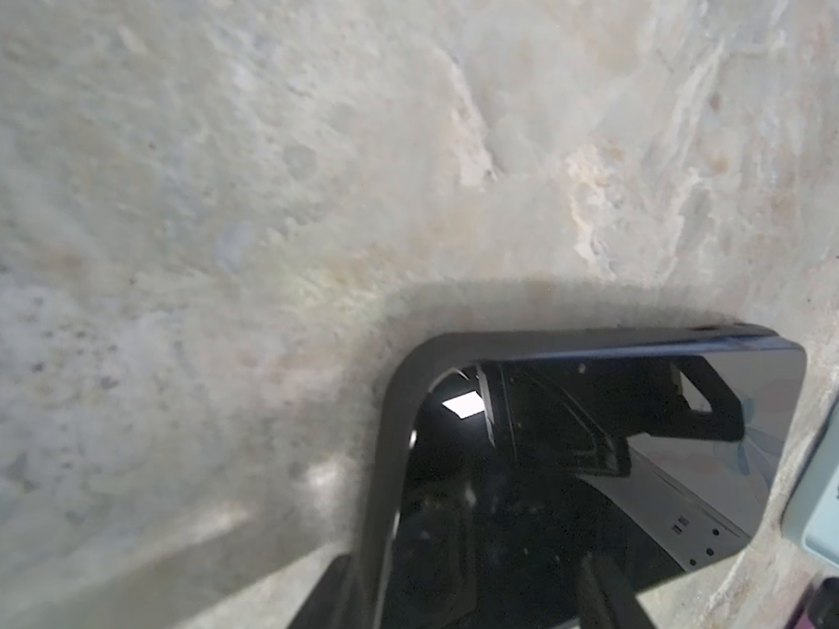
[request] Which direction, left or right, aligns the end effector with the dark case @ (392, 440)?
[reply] Left
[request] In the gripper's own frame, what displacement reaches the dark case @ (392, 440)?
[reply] Left 0.013 m / up 0.020 m / forward 0.012 m
